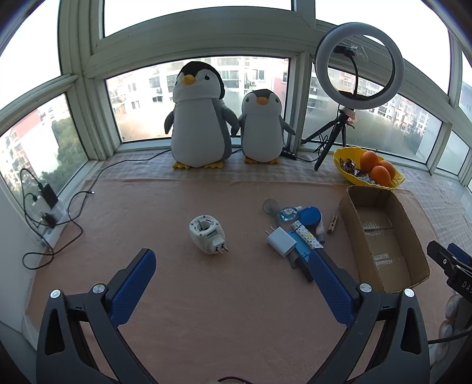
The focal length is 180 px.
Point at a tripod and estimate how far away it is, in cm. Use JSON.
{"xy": [339, 123], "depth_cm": 43.2}
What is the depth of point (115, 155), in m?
0.602
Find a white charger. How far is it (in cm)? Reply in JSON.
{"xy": [279, 239], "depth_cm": 31.1}
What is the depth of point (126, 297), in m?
0.066
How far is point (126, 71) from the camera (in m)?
0.416
